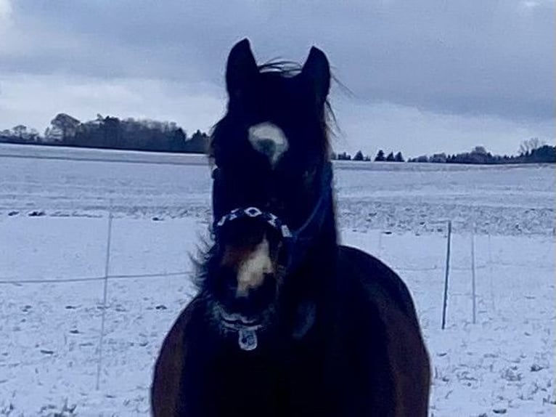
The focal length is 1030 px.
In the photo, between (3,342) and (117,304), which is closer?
(3,342)

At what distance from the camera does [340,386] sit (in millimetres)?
3148

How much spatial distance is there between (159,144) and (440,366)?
11.6ft

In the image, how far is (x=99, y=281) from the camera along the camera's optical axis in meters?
15.0

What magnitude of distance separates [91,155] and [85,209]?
2819 centimetres

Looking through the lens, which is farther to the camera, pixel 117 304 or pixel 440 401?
pixel 117 304

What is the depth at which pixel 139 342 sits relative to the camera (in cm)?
1048

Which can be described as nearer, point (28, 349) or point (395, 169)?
point (28, 349)

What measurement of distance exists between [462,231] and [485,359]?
51.0ft

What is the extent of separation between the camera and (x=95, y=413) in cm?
766

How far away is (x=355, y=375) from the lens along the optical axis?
3.24 m

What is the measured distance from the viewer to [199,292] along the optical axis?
316 cm

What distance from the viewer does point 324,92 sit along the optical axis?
3125 millimetres

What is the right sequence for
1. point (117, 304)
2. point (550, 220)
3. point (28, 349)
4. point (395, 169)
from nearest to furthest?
point (28, 349) < point (117, 304) < point (550, 220) < point (395, 169)

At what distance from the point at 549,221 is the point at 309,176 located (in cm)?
2788

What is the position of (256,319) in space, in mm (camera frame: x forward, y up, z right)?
(2680, -287, -56)

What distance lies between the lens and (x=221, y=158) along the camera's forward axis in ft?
9.57

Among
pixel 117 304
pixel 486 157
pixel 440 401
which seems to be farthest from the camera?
pixel 486 157

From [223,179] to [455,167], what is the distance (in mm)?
63746

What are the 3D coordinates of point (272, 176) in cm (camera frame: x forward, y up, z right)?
(284, 9, -1)

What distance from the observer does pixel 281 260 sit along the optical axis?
9.29 feet

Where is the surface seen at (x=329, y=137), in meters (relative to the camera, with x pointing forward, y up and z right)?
(3.15, 0.22, 0.16)

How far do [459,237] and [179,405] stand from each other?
836 inches
